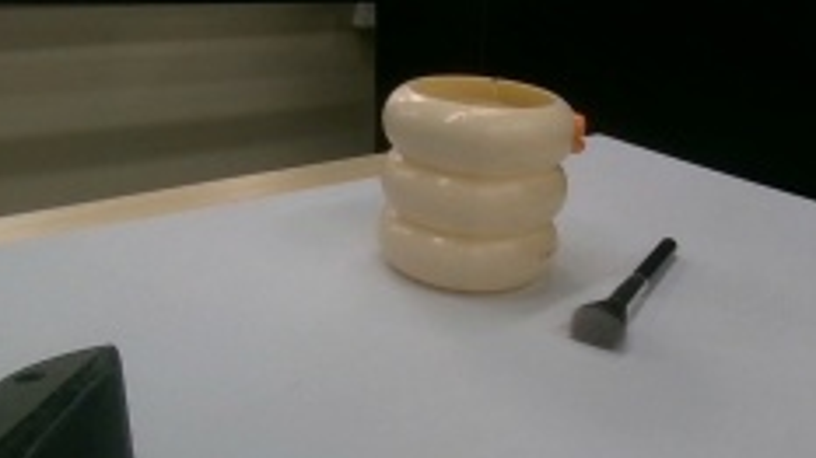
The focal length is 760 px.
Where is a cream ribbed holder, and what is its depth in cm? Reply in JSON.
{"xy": [485, 134], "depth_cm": 36.4}
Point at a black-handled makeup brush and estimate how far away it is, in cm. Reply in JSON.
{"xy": [597, 323], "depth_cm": 36.8}
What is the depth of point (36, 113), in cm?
142.5
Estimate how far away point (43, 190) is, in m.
1.49
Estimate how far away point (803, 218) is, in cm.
57.1
